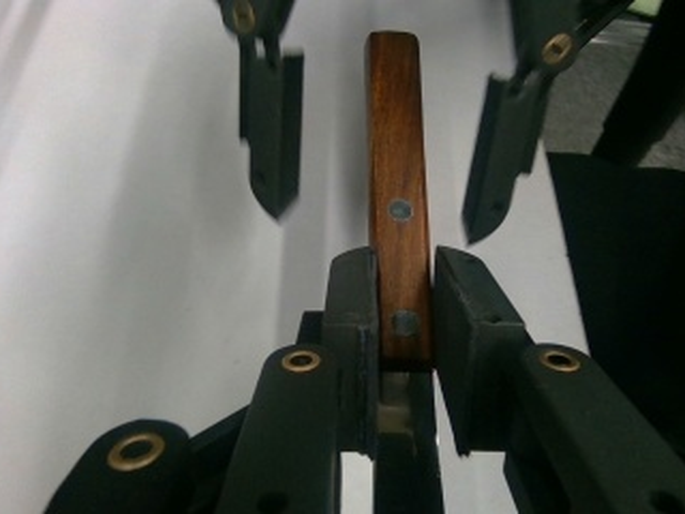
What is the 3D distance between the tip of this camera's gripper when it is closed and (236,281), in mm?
83

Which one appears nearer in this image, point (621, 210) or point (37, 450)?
point (37, 450)

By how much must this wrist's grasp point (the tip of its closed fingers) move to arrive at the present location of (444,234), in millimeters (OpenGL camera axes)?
(28, 17, -77)

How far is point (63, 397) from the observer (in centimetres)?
15.5

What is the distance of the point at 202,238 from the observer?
0.596ft

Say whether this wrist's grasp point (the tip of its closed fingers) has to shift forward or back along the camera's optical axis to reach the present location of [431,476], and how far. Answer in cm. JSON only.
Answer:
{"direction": "back", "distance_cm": 3.4}

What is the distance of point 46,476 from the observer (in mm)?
146

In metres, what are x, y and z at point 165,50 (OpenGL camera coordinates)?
(-0.083, 0.097, -0.220)

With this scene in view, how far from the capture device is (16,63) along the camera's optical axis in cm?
21.2

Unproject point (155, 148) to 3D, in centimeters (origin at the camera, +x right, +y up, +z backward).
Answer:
(-7.8, 4.5, -19.7)

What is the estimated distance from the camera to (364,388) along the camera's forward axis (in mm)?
74

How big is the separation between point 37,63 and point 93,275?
4.39 inches

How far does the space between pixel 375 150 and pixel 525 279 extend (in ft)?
0.35

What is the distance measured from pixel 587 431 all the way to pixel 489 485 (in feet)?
0.38

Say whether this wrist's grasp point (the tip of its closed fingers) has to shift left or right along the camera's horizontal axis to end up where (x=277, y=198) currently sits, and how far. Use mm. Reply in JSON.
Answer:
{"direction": "left", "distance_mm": 32}

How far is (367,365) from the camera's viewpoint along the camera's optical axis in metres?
0.07

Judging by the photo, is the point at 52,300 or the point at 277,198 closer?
the point at 277,198

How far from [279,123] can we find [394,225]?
0.04 meters

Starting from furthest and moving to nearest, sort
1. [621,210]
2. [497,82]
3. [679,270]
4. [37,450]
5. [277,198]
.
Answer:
[621,210], [679,270], [37,450], [277,198], [497,82]

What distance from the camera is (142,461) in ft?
0.18

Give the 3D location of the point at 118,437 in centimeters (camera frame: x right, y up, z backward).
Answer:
(-2.8, -2.2, -5.8)

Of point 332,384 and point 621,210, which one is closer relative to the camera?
point 332,384

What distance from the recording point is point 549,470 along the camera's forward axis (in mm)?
59

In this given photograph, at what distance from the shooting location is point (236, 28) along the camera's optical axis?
0.363 feet

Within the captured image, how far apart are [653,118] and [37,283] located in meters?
0.45

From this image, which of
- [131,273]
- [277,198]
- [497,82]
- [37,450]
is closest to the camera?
[497,82]

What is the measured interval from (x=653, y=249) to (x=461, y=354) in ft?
0.85
